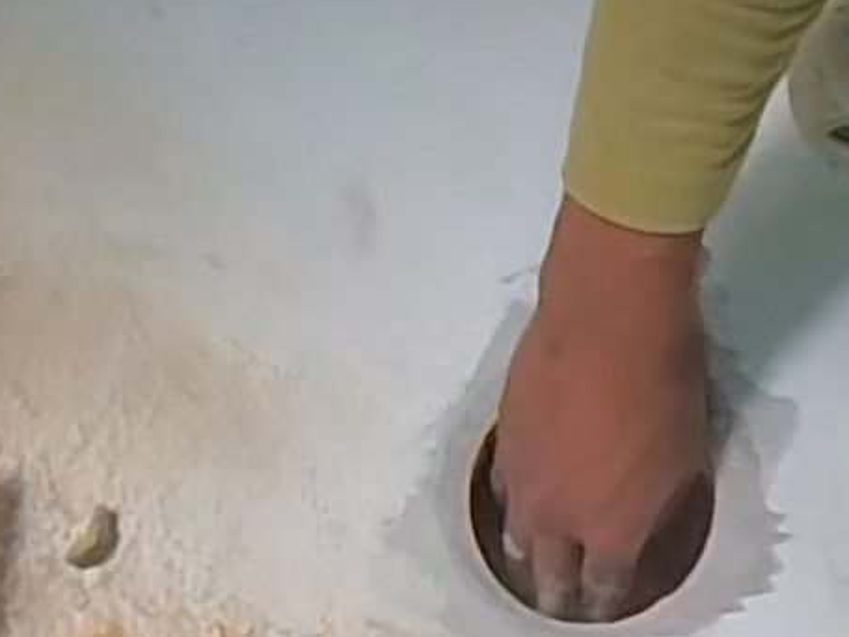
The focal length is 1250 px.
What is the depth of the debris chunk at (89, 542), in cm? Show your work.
Edge pixels: (115, 511), (78, 570)
Real span ≈ 2.9 cm
Span in pixels = √((115 − 78)² + (570 − 511)²) = 70 px
Depth = focal length × real span / span in pixels = 1250 × 2.9 / 70 = 51.8 cm
